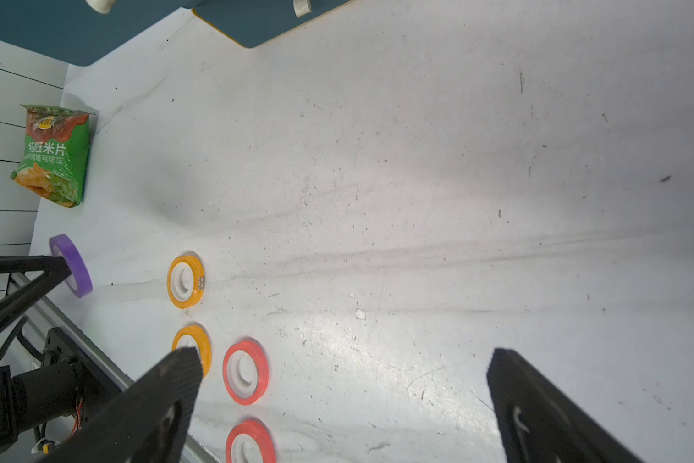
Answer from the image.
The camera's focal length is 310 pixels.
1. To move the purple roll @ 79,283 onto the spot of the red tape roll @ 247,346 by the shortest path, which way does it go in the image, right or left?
right
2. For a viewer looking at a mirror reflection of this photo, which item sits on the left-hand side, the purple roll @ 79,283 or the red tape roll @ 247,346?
the red tape roll
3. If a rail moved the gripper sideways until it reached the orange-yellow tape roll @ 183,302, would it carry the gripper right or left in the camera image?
left
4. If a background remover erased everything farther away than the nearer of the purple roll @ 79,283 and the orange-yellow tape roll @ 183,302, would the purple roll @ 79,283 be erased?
no
